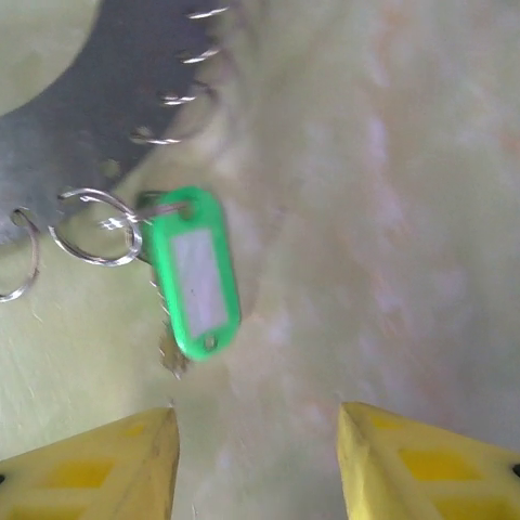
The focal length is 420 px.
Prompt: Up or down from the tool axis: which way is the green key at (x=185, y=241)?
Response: Up.

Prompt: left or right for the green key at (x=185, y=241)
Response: Left.

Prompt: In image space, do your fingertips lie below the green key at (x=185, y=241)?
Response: Yes.

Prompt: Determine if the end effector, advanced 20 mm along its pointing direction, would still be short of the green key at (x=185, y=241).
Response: Yes.

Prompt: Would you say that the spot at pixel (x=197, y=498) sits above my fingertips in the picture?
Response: No.

